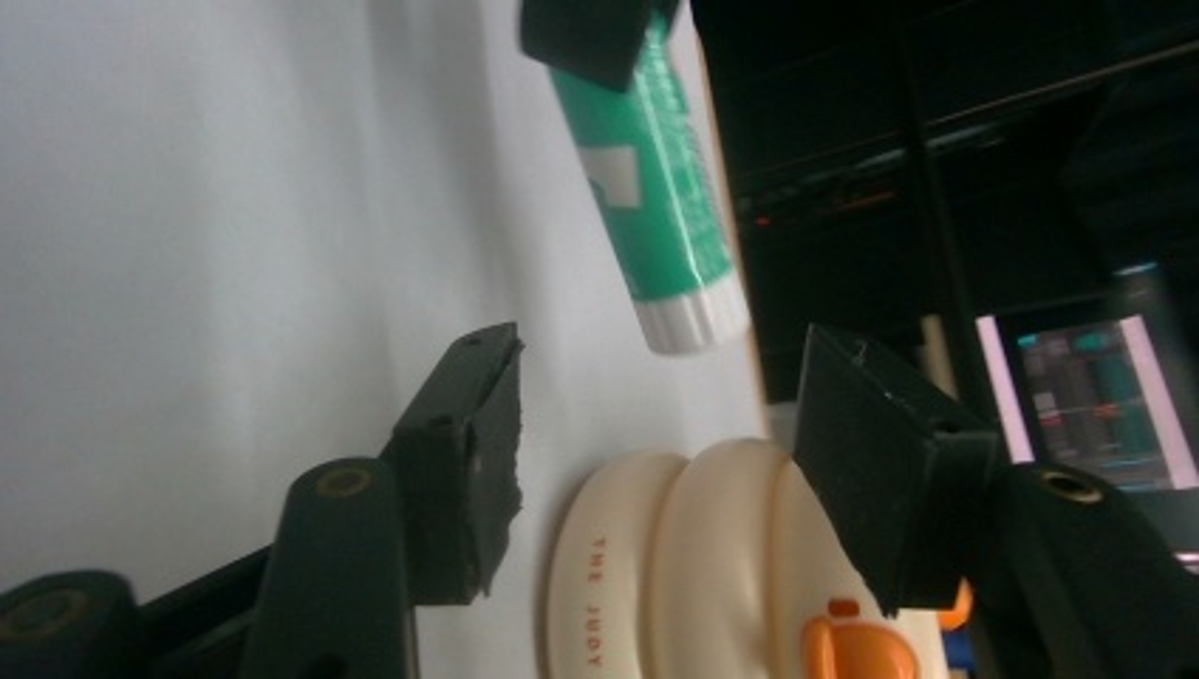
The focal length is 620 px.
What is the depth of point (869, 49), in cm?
125.4
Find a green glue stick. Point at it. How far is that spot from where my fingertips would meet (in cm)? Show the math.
Where the fingertips would meet: pixel (647, 374), depth ≈ 11.2 cm
Green glue stick: pixel (632, 125), depth ≈ 12.0 cm
Ahead = object depth − fingertip depth = 12.0 − 11.2 = 0.8 cm
Right of the fingertips ≈ -0.2 cm
Down from the fingertips ≈ -4.8 cm
Distance = √(ahead² + right² + down²) = √(0.8² + (-0.2)² + (-4.8)²) = 4.9 cm
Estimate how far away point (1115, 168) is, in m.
1.533
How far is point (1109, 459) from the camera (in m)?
1.313
